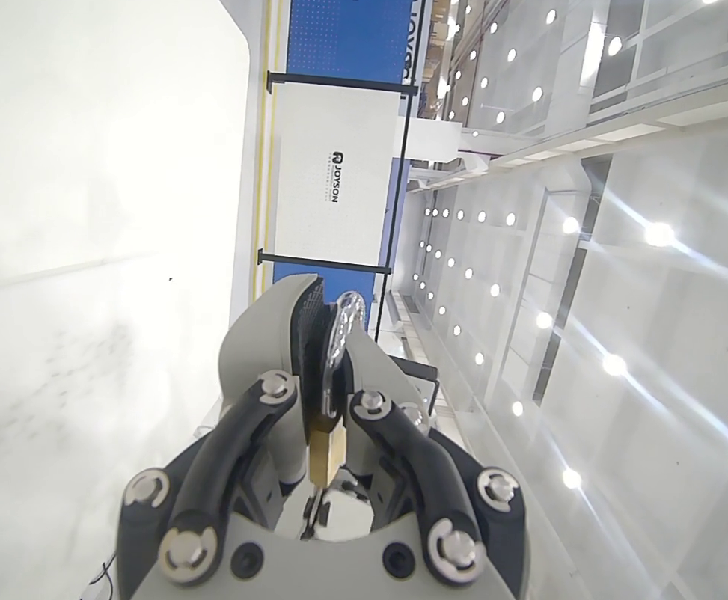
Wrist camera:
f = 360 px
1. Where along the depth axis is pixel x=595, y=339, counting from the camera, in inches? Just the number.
305.5
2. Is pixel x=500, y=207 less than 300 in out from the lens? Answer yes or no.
No
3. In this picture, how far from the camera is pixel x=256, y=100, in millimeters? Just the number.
2482
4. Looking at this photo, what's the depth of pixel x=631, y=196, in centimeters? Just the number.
738.4
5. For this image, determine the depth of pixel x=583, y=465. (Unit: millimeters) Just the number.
7507
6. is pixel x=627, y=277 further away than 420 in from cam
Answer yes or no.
No
